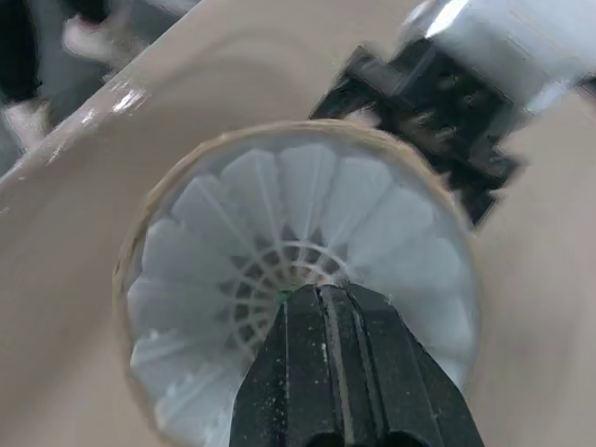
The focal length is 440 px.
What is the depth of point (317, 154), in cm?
10.3
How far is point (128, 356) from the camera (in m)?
0.101
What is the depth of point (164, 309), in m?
0.103
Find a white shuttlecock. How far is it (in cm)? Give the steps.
Position in the image: (258, 233)
Edge pixels: (125, 343), (464, 216)
Size in pixels = √((464 − 125)² + (343 − 216)²) = 362 px
Real size ≈ 8.4 cm
Distance = focal length × real size ÷ size in pixels = 440 × 8.4 ÷ 362 = 10.2 cm
